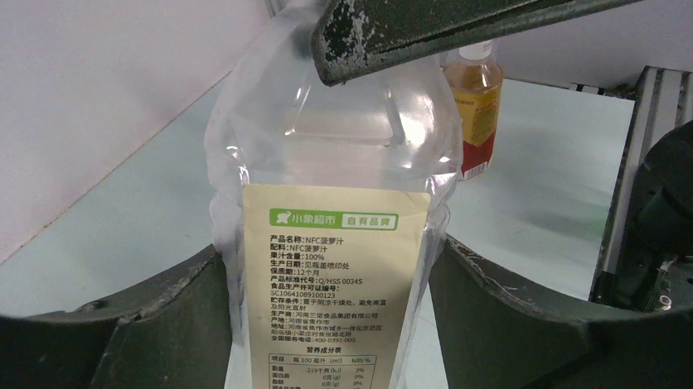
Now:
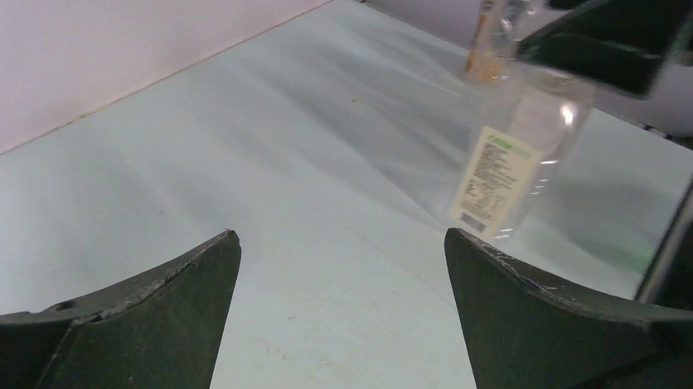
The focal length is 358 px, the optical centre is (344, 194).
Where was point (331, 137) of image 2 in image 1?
hidden
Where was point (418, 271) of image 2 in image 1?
hidden
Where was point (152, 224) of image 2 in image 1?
hidden
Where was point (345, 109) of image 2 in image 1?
hidden
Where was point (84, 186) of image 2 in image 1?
[55, 299]
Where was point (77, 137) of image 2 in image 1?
[42, 251]
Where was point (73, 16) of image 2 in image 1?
[8, 141]
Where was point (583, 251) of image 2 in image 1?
[541, 228]
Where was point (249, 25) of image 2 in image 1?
[185, 95]
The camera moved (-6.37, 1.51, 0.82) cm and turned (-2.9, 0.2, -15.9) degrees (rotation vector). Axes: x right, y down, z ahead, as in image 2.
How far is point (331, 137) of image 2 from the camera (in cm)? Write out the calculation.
Match in image 1: hidden, so can't triangulate
Depth by eye: about 51.2 cm
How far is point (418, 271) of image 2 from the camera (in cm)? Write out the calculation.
Match in image 1: hidden, so can't triangulate
Depth by eye: about 38.7 cm
